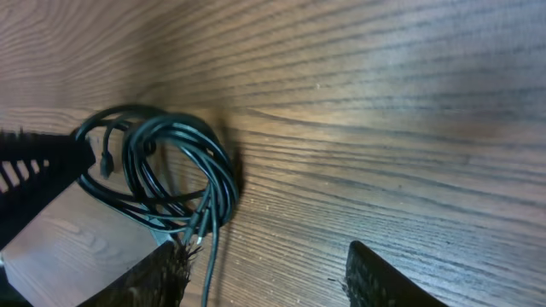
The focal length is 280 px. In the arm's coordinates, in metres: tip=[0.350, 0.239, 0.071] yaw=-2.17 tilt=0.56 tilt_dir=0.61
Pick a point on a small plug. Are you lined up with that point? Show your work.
Small plug: at (107, 161)
Spot straight below the gripper: (338, 186)
Offset right in the image ≈ -0.239 m
Offset up in the image ≈ -0.019 m, ignoring height (the point only appears above the landing spot because of the viewpoint)
Image right, in the arm's axes = (cos(yaw), sin(yaw)) = (cos(-2.17), sin(-2.17)) = (-0.564, -0.826)
Image up, in the arm's axes = (-sin(yaw), cos(yaw)) = (0.826, -0.564)
Move = offset right × image right + offset up × image up = -0.239 × (-0.564, -0.826) + (-0.019) × (0.826, -0.564) = (0.119, 0.208) m
New position = tip + move = (0.350, 0.239) + (0.119, 0.208) = (0.469, 0.447) m
Length of the move = √(0.119² + 0.208²) = 0.240 m
Lined up (within 0.02 m)? 0.240 ≥ 0.02, so no
